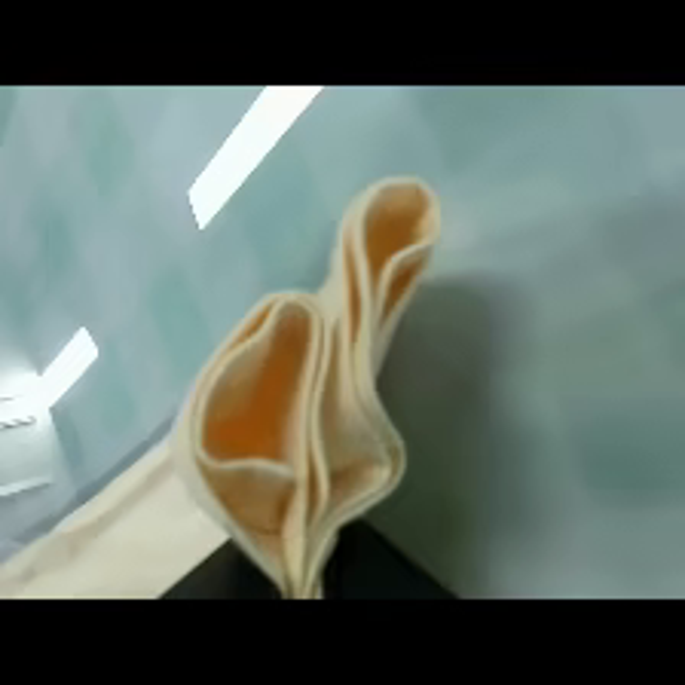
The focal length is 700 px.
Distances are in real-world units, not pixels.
Query: What is the distance between point column 84, row 396 and point column 175, row 236, measured point to point? Tell me briefly.
Result: It comes to 5.2 inches.
Query: When you look at this photo, can you tell me which of the two, point column 203, row 105 or point column 84, row 396, is positioned farther away from the camera that took it? Tell me briefly.
Result: Probably point column 84, row 396.
Query: How far back from the lens is point column 637, row 374? Tell me briefly.
Result: The camera is 5.0 inches from point column 637, row 374.
Query: Distance of point column 175, row 236 from camera < 7 inches?
Result: no
